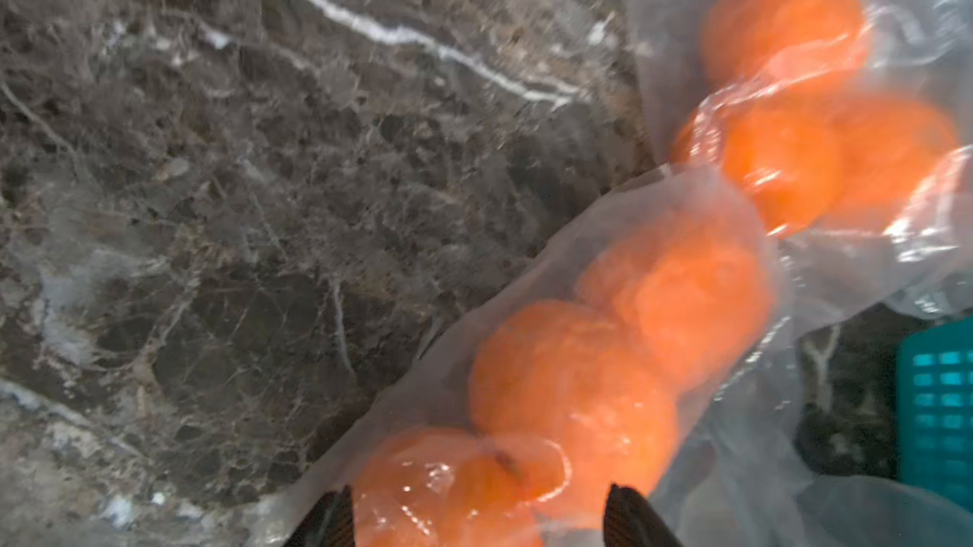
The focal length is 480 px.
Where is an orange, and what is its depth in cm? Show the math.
Location: (570, 392)
Edge pixels: (510, 455), (646, 354)
Apparent span = √((646 − 510)² + (455 − 354)²) = 169 px
Actual span ≈ 5.4 cm
Distance = focal length × actual span ÷ apparent span = 480 × 5.4 ÷ 169 = 15.3 cm
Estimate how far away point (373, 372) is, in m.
0.186
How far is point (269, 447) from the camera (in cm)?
16.8
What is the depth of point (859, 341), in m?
0.283
